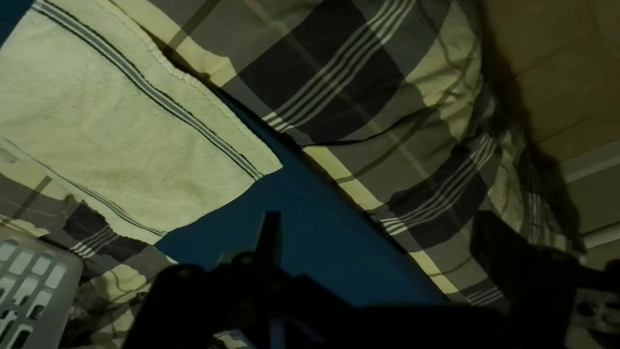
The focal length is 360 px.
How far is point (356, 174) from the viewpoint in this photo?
1.613ft

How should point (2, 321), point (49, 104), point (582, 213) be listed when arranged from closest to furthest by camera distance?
point (49, 104), point (2, 321), point (582, 213)

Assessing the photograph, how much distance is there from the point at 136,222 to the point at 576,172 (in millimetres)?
1238

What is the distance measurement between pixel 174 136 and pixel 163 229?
0.638 ft

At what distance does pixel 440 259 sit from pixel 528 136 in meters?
0.69

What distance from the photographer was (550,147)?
3.576 ft

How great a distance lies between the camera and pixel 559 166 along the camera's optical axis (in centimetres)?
116.0

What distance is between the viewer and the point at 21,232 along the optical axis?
719 mm

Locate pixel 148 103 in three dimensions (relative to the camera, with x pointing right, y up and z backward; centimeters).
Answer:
(-19.3, 8.8, -42.2)

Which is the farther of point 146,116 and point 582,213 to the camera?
point 582,213

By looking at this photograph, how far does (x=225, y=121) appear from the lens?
441mm

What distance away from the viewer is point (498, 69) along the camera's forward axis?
0.94 meters

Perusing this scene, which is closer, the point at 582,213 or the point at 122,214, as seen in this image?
the point at 122,214

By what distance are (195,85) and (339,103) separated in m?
0.17

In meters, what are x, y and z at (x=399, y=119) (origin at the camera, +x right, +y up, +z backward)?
(0.108, 0.071, -0.438)

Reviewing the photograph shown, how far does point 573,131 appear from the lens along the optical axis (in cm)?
104.8

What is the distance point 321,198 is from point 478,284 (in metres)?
0.36

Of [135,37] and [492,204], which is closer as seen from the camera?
[135,37]

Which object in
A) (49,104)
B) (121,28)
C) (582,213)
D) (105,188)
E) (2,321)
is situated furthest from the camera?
(582,213)

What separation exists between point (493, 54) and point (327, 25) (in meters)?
0.72

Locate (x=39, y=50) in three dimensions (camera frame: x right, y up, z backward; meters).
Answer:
(-0.297, 0.138, -0.387)

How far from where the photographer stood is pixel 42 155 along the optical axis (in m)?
0.49

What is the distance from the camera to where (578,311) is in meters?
0.12
